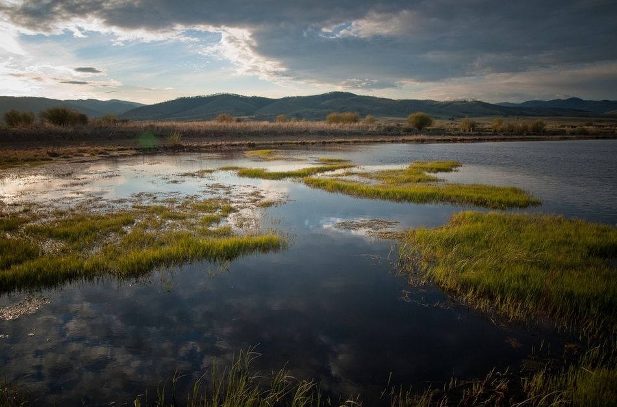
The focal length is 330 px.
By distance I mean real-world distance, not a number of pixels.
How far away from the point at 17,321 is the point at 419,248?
8818mm

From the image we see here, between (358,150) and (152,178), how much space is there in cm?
2621

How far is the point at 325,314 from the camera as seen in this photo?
6.20m

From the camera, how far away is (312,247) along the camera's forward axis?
374 inches

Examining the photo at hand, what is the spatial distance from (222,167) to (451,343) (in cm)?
2323

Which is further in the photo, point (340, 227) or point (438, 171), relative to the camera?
point (438, 171)

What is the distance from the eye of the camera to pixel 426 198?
15.0m

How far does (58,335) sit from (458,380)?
622 cm

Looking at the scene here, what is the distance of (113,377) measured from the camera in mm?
4562

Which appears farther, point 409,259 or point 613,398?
point 409,259

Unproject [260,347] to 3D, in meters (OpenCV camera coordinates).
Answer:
(-0.76, 2.29, 5.25)

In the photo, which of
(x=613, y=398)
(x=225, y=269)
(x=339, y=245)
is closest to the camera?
(x=613, y=398)

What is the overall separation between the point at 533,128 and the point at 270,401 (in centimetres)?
8016

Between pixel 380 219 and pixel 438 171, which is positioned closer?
pixel 380 219

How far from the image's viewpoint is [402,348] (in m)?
5.20

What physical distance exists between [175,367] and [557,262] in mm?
7998

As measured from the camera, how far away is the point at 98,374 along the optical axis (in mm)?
4590

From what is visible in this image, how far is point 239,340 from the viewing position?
213 inches

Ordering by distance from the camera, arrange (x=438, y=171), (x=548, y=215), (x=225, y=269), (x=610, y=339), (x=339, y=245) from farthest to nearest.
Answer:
(x=438, y=171) → (x=548, y=215) → (x=339, y=245) → (x=225, y=269) → (x=610, y=339)

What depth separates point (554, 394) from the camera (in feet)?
13.3

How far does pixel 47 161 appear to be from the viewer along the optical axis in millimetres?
28047

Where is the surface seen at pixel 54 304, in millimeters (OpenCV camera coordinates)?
(-4878, 1944, 6348)

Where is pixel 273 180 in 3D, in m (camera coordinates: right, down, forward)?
(-2.17, -1.46, 20.69)
